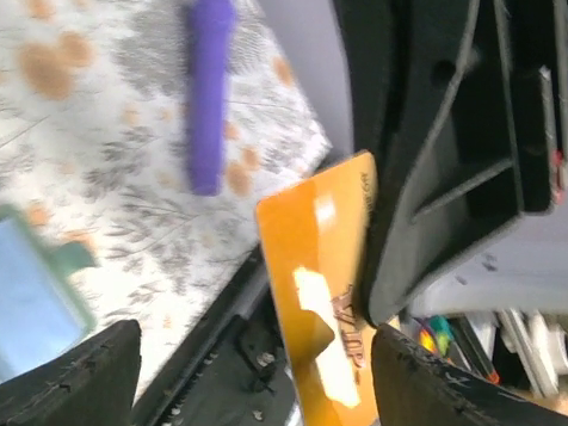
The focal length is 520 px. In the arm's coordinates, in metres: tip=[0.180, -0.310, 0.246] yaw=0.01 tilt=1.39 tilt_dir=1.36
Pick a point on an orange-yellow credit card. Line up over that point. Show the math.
Orange-yellow credit card: at (314, 217)
Spot straight below the gripper: (251, 332)
Error right in the image ≈ -0.003 m
Error up in the image ≈ 0.027 m
Image right, in the arm's axes = (cos(yaw), sin(yaw)) = (cos(0.01), sin(0.01)) = (1.000, 0.010)
Image up, in the arm's axes = (-sin(yaw), cos(yaw)) = (-0.010, 1.000)
Move = error right × image right + error up × image up = -0.003 × (1.000, 0.010) + 0.027 × (-0.010, 1.000) = (-0.003, 0.027) m
New position = tip + move = (0.180, -0.310) + (-0.003, 0.027) = (0.177, -0.283) m
Length of the move = √((-0.003)² + 0.027²) = 0.027 m
Lined up to begin with (within 0.02 m)? 0.027 ≥ 0.02, so no
